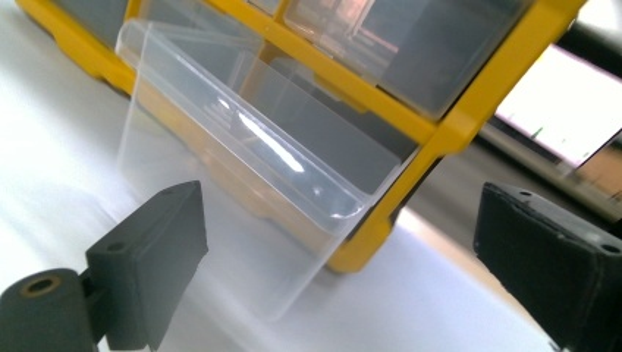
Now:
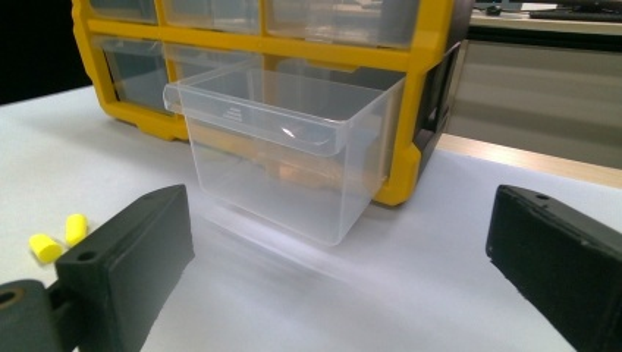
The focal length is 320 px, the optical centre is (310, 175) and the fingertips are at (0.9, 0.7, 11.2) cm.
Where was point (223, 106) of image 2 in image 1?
[207, 92]
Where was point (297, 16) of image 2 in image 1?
[318, 16]
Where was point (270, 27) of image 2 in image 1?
[288, 14]
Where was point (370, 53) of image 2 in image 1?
[391, 104]
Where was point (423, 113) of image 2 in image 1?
[408, 189]
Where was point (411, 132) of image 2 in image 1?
[394, 207]
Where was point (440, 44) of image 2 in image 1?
[472, 136]
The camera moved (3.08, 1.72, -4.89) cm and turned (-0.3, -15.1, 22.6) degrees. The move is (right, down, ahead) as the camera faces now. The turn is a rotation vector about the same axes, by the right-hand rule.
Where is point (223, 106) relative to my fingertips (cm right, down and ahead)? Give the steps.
In image 1: (207, 92)
Lens distortion: small
Corrected for the turn = (207, 92) rotated by (0.3, 15.1, -22.6) degrees = (270, 123)
Parallax in x = 270 − 223 = 47 px
Pixels from centre = 270 − 310 = -40 px
Depth = (focal length × move right − pixels from centre × move ahead) ÷ parallax = (320 × 3.08 − (-40) × (-4.89)) ÷ 47 = (985.6 − 195.6) ÷ 47 = 790 ÷ 47 = 16.8 cm
Right of the camera = (x − centre x) × depth ÷ focal length = (223 − 310) × 16.8 ÷ 320 = -4.6 cm
Down from the camera = (y − centre y) × depth ÷ focal length = (106 − 175) × 16.8 ÷ 320 = -3.6 cm
Offset = (right, down, depth) − fingertips = (-4.6, -3.6, 16.8) − (0.9, 0.7, 11.2) = (-5.5, -4.3, 5.6) cm
Would closing now pinch that exact spot? no
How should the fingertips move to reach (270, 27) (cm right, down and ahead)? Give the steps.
In image 1: (288, 14)
Lens distortion: small
Corrected for the turn = (288, 14) rotated by (0.3, 15.1, -22.6) degrees = (310, 18)
Parallax in x = 310 − 270 = 40 px
Pixels from centre = 310 − 310 = 0 px
Depth = (focal length × move right − pixels from centre × move ahead) ÷ parallax = (320 × 3.08 − 0 × (-4.89)) ÷ 40 = (985.6 − 0) ÷ 40 = 985.6 ÷ 40 = 24.6 cm
Right of the camera = (x − centre x) × depth ÷ focal length = (270 − 310) × 24.6 ÷ 320 = -3.1 cm
Down from the camera = (y − centre y) × depth ÷ focal length = (27 − 175) × 24.6 ÷ 320 = -11.4 cm
Offset = (right, down, depth) − fingertips = (-3.1, -11.4, 24.6) − (0.9, 0.7, 11.2) = (-4.0, -12.1, 13.4) cm
Would closing now pinch that exact spot? no
